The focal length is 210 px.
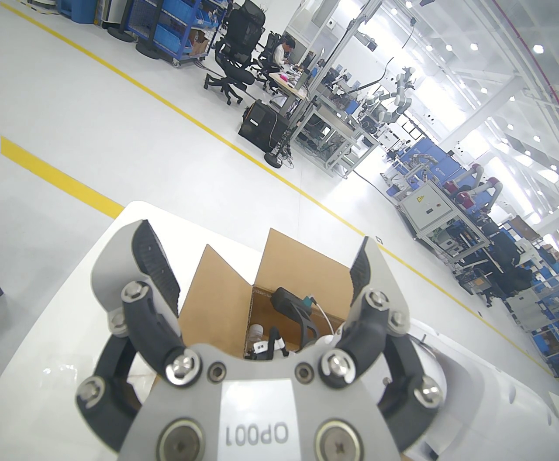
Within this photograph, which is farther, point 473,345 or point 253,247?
point 473,345

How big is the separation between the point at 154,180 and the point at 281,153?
1.947 meters

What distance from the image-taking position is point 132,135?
1540 mm

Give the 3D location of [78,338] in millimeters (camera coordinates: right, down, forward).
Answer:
(-297, 179, 312)

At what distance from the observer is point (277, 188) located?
7.444ft

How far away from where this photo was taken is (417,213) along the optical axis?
13.686ft

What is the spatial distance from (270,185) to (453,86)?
6.945 m

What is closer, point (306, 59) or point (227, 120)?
point (227, 120)

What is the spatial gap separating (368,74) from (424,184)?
10.136 ft

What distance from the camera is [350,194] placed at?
3.515 m

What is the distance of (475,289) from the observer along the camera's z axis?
410.9cm

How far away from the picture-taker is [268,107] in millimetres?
2361

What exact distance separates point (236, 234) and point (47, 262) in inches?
39.37

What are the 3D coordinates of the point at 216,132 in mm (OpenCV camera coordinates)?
(-535, -1038, 2291)

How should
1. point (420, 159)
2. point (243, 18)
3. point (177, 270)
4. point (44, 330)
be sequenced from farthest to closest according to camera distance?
point (420, 159) > point (243, 18) > point (177, 270) > point (44, 330)

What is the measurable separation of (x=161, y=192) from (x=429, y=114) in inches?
295.08

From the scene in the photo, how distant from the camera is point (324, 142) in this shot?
12.399 ft

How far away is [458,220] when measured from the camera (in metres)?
3.946

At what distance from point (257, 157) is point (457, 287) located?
14.649ft

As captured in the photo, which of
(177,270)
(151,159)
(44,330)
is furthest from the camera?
(151,159)

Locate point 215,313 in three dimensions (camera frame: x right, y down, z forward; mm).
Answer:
(-66, 115, 275)

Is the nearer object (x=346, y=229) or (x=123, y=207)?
(x=123, y=207)

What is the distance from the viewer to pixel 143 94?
1.949m
